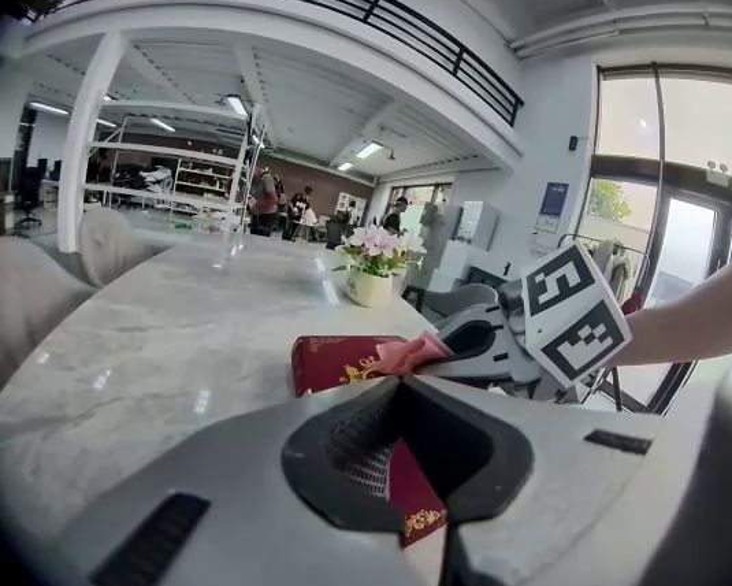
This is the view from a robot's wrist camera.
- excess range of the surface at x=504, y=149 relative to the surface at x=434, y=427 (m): 2.012
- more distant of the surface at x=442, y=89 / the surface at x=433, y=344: surface at x=442, y=89
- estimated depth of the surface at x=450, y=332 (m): 0.216
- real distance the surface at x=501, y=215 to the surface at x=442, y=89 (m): 1.912
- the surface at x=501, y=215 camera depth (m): 2.529
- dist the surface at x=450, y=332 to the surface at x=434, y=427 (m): 0.153
